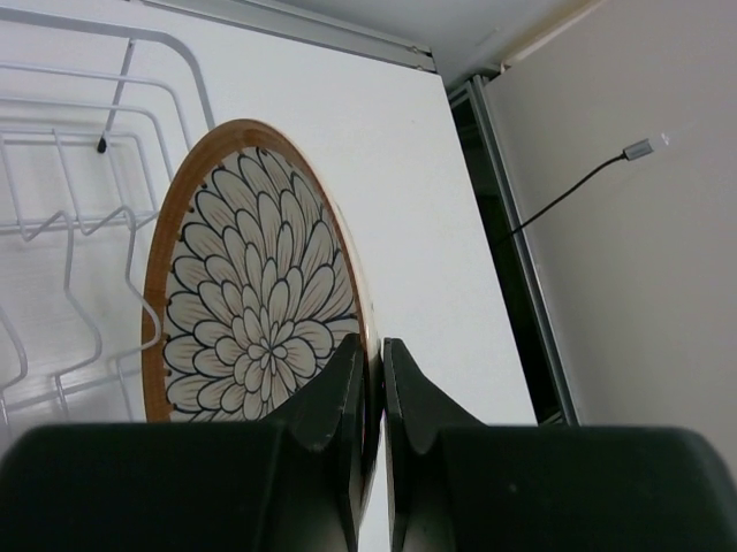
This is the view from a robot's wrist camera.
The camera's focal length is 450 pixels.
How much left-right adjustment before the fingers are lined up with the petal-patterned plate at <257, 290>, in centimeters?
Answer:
5.3 cm to the left
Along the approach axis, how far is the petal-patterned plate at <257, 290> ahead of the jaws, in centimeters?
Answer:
approximately 5.5 cm
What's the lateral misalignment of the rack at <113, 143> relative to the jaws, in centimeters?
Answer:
19.8 cm to the left
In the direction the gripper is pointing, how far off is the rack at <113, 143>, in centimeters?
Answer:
approximately 22.8 cm
